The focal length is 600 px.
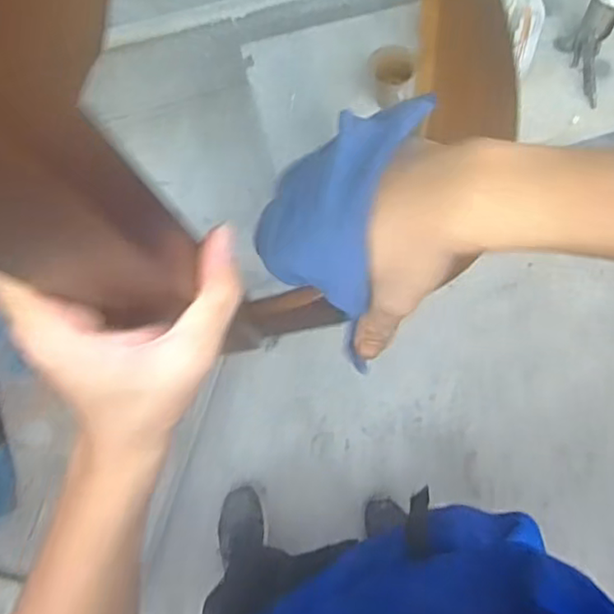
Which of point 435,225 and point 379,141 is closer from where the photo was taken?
point 435,225

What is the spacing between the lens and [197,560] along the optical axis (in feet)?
5.086

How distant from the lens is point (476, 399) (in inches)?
60.12

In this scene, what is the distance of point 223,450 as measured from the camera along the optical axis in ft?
5.266

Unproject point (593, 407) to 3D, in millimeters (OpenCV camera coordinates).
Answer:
(700, 232, 1475)

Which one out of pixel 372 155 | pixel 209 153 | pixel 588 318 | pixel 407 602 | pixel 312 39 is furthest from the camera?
pixel 209 153

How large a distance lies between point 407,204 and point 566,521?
135.9 cm

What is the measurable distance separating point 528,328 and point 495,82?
1212mm

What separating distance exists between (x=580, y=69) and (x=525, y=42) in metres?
0.290

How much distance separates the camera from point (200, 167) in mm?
1845

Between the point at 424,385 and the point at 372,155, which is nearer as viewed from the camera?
the point at 372,155

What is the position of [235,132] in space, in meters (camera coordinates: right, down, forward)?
(-0.212, -0.538, 1.814)

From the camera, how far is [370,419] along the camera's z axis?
155.0 cm

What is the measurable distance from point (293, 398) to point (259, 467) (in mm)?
164

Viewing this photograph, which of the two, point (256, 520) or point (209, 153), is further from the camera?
point (209, 153)

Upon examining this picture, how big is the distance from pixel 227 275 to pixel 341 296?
0.210 feet

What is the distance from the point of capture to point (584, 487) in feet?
4.733

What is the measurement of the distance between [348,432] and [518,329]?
493 millimetres

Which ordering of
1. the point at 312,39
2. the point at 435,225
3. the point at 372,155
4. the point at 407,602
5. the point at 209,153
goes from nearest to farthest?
the point at 435,225, the point at 372,155, the point at 407,602, the point at 312,39, the point at 209,153

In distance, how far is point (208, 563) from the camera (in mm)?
1549

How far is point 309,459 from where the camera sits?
61.10 inches

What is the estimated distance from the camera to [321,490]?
153.5cm

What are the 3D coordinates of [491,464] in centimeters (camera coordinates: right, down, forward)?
(44.1, 34.8, 148.8)
